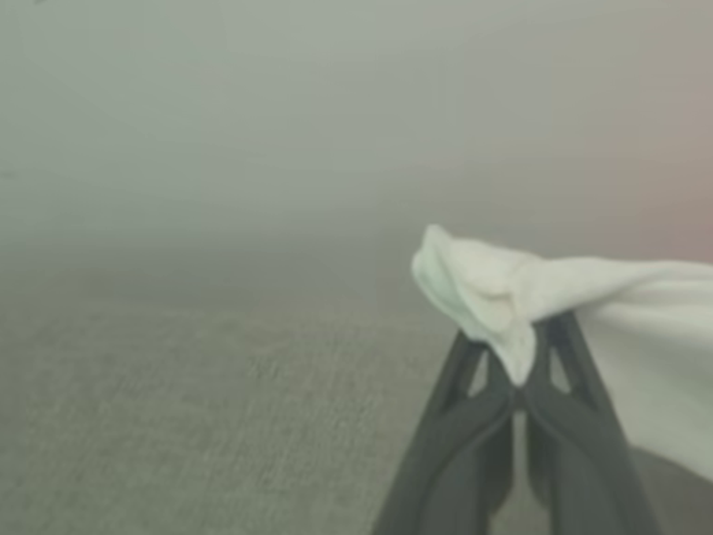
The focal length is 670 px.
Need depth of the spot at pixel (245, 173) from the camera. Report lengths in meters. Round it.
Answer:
Roughly 0.40 m from the viewpoint.
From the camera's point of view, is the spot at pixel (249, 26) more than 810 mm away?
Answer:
Nope.
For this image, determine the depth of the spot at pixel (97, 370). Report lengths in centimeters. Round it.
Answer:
About 24 cm from the camera.
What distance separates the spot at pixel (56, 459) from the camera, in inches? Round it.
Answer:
9 in.
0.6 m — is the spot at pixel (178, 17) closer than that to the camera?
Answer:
Yep.
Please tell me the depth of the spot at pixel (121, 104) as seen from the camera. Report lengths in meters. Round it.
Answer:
Somewhere near 0.39 m.
